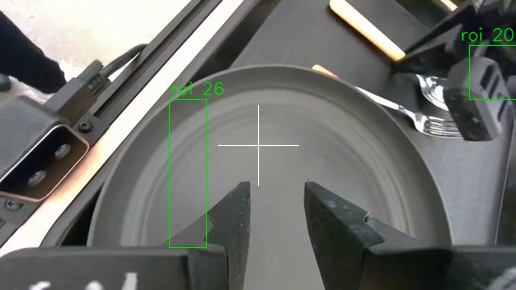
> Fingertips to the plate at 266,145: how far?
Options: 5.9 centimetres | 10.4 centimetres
10.4 centimetres
